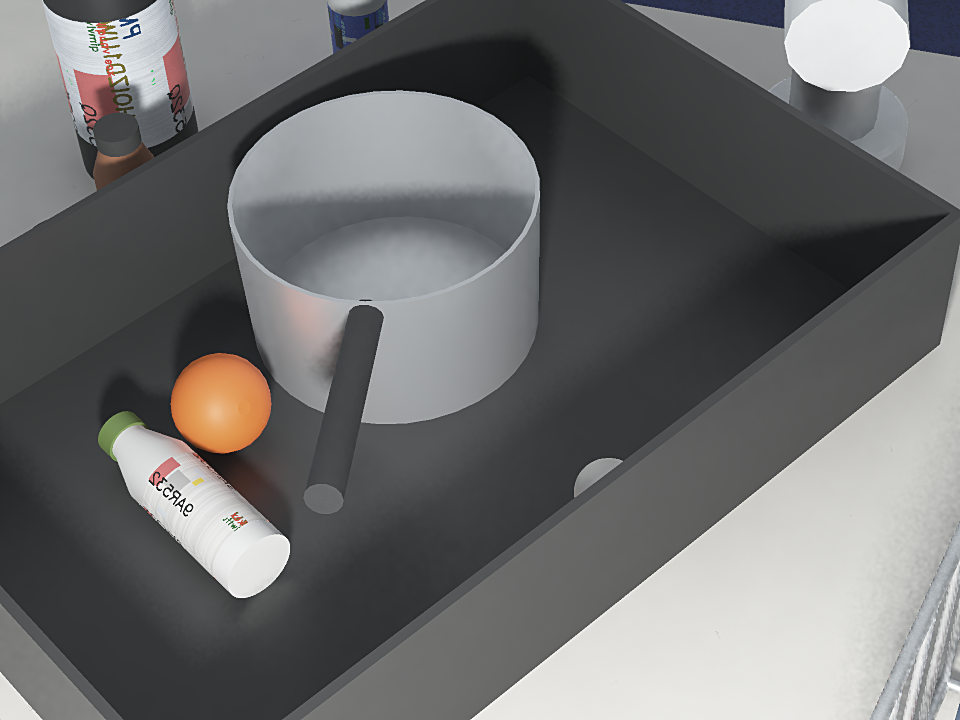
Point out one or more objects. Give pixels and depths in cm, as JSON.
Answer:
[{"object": "pot", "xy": [387, 237], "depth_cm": 138.4}]

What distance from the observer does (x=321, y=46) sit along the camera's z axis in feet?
5.06

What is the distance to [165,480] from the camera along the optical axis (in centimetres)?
119.1

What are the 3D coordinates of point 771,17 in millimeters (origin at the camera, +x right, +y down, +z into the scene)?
(435, -512, 2929)

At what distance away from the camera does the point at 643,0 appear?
2.97m

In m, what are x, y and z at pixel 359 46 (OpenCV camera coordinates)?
(-0.083, -0.216, 1.350)

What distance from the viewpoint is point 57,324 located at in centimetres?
129.4

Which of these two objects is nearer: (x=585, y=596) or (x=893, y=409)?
(x=585, y=596)

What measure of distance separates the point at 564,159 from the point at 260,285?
308 millimetres

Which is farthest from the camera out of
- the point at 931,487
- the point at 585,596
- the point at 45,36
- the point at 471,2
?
the point at 45,36

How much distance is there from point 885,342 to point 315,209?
404mm

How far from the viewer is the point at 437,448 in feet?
4.12

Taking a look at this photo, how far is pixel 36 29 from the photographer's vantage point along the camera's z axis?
5.156 ft

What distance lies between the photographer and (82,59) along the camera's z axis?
134.9 centimetres

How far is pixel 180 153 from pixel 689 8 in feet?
5.86

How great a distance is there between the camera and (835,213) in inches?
51.36

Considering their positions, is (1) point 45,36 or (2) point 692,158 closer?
(2) point 692,158

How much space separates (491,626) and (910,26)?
2.03 metres
